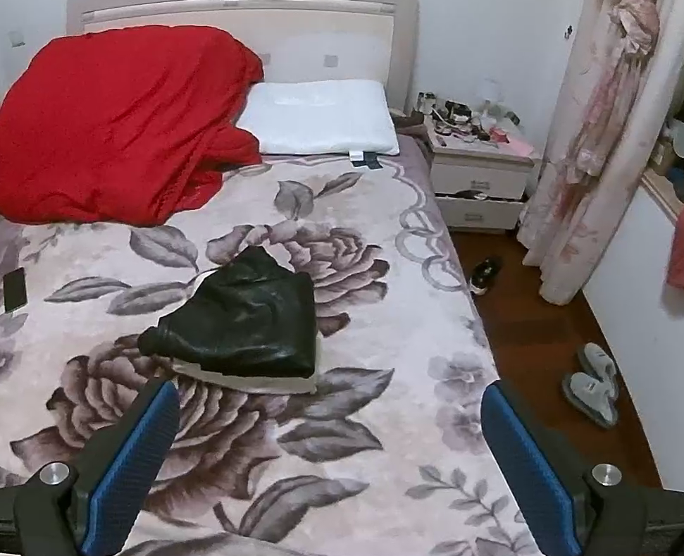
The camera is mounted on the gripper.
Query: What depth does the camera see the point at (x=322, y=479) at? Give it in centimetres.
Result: It's about 76.0 centimetres away.
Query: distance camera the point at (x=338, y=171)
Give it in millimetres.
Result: That's 1431 millimetres.
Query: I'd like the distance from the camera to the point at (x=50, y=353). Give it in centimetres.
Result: 85.2 centimetres or so.
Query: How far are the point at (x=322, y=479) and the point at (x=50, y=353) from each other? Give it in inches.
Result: Looks like 26.9 inches.
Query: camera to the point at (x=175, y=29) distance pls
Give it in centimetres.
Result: The depth is 130.2 centimetres.
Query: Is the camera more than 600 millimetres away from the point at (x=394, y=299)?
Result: Yes.
